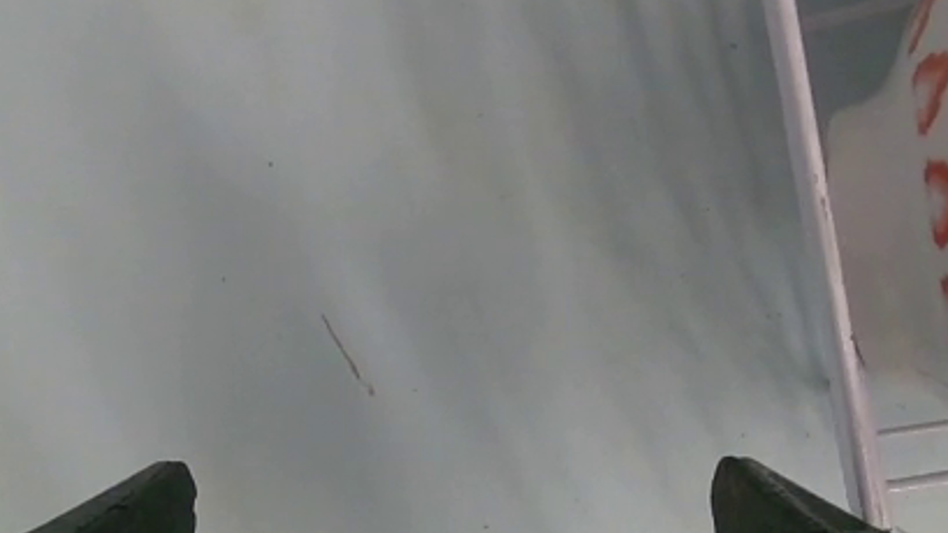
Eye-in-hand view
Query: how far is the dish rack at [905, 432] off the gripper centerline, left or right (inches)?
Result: About 4.2 inches to the right.
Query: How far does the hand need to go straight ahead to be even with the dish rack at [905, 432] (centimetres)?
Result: Something like 4.0 centimetres.
